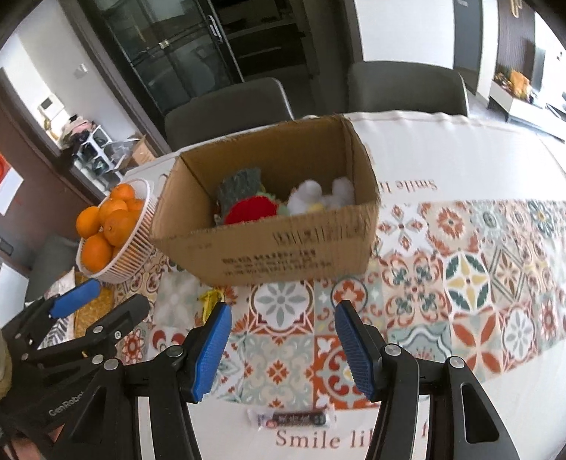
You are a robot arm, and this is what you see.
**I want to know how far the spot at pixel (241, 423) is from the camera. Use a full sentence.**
Looking through the camera, the spot at pixel (241, 423) is about 0.217 m away.

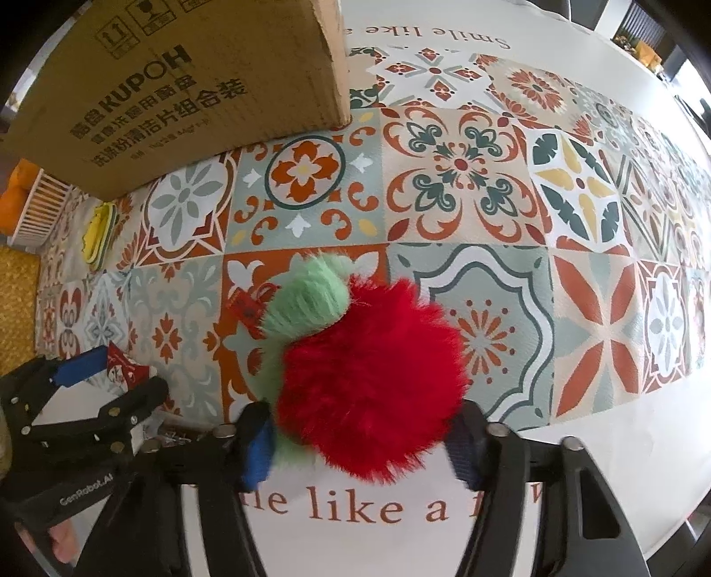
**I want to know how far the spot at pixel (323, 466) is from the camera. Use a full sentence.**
Looking through the camera, the spot at pixel (323, 466) is about 0.126 m away.

